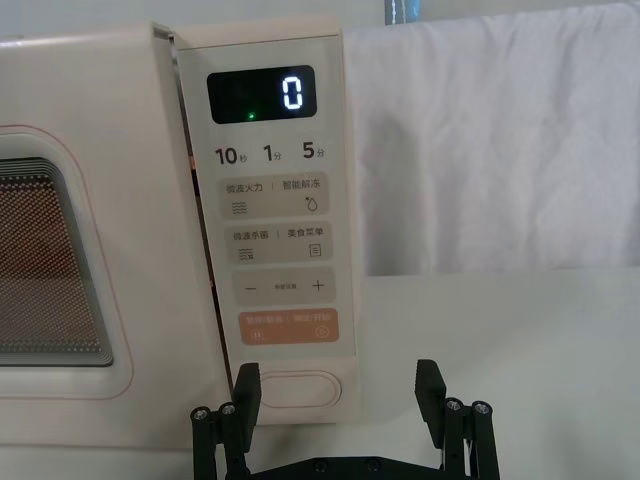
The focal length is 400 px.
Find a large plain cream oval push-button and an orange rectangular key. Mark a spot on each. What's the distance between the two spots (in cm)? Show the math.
Large plain cream oval push-button: at (298, 389), depth ≈ 25.0 cm
Orange rectangular key: at (288, 327), depth ≈ 23.5 cm
Offset in the image plane ≈ 4.3 cm
Depth offset = 25.0 − 23.5 = 1.5 cm
Total distance = √(offset in the image plane² + depth offset²) = √(4.3² + 1.5²) = 4.6 cm
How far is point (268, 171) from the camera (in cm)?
20.4
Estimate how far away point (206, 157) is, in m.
0.203
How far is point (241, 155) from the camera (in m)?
0.202
